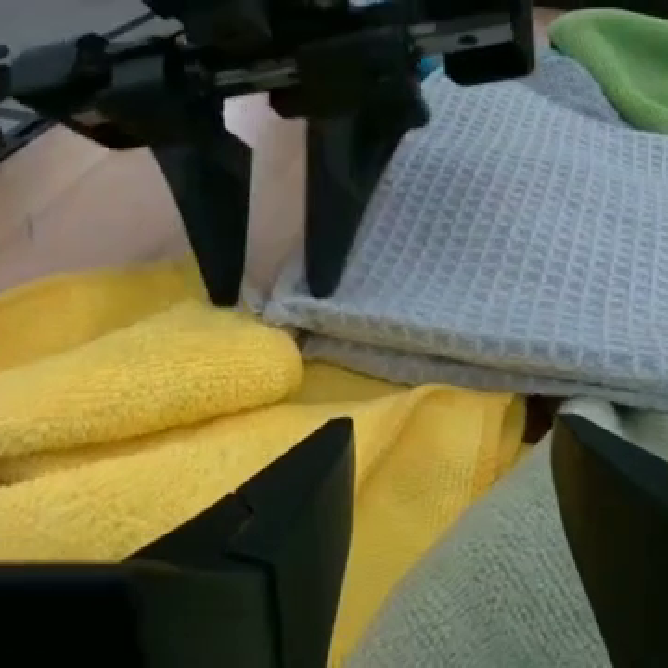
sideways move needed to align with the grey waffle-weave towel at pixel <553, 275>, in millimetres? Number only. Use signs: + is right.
+43
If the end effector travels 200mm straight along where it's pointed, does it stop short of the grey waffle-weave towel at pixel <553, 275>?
No.
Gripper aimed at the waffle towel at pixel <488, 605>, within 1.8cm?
No.
